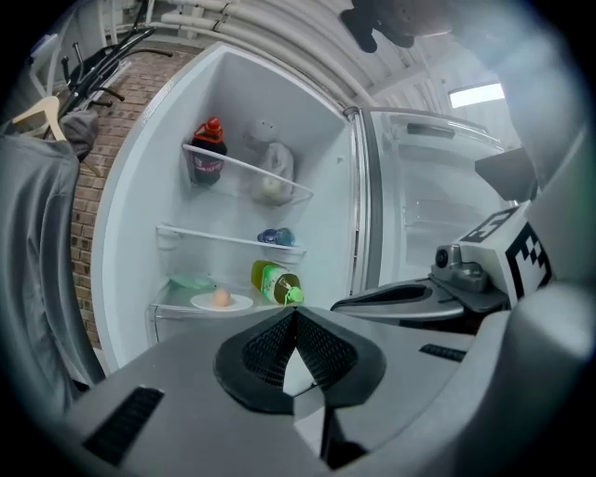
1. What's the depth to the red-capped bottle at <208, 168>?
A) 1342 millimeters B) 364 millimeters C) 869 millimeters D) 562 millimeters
B)
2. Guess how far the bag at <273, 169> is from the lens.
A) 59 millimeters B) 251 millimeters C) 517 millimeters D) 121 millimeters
C)
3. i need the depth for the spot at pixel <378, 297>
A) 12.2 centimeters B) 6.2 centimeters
A)
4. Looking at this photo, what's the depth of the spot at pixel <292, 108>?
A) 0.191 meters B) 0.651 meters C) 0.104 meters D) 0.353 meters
D)
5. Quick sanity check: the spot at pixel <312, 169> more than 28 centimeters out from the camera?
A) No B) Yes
B)
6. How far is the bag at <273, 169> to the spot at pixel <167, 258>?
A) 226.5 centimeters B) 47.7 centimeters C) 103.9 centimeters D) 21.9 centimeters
B)
